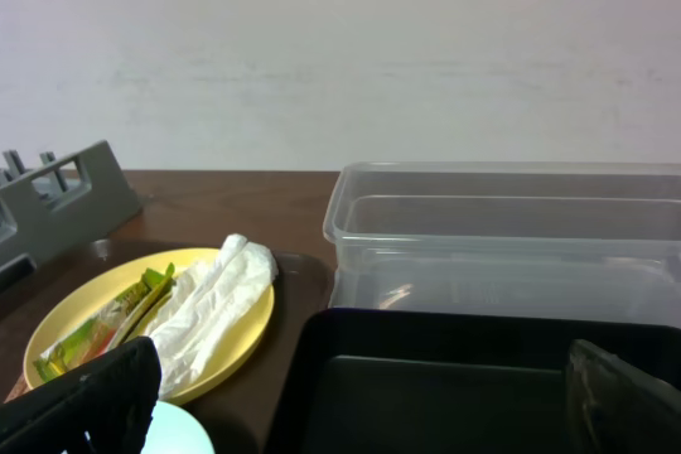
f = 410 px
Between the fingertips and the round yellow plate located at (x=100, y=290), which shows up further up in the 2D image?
the round yellow plate located at (x=100, y=290)
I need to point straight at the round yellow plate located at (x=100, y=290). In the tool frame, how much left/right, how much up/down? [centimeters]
left: 23.1; down: 13.4
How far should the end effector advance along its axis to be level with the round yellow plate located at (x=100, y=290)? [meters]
0.234
